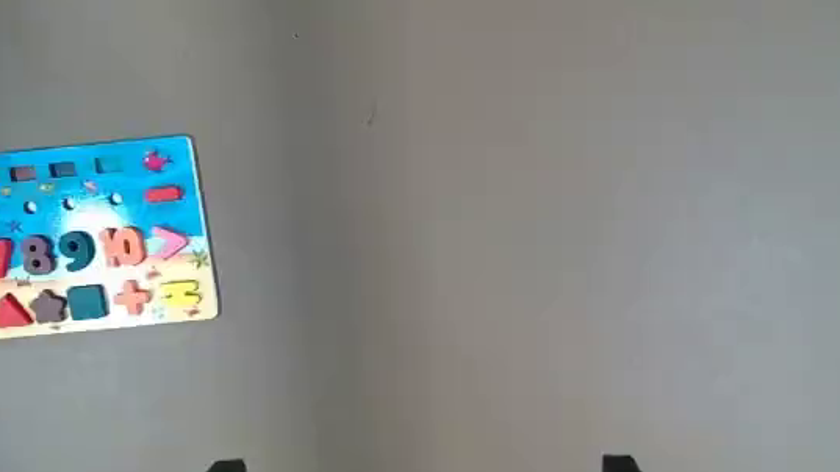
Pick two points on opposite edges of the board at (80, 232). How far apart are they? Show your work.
Actual size: about 18.1 cm
Edges: (72, 145), (90, 329)
Apparent size = sqrt((90 - 72)^2 + (329 - 145)^2) = 185 px
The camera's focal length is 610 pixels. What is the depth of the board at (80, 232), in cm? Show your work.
Depth = focal length * actual size / apparent size = 610 * 18.1 / 185 = 59.7 cm
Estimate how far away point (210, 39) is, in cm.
56.0
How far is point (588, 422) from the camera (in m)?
0.613
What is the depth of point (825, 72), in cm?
55.5
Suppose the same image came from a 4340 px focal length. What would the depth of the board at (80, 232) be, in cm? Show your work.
Depth = focal length * actual size / apparent size = 4340 * 18.1 / 185 = 424.6 cm
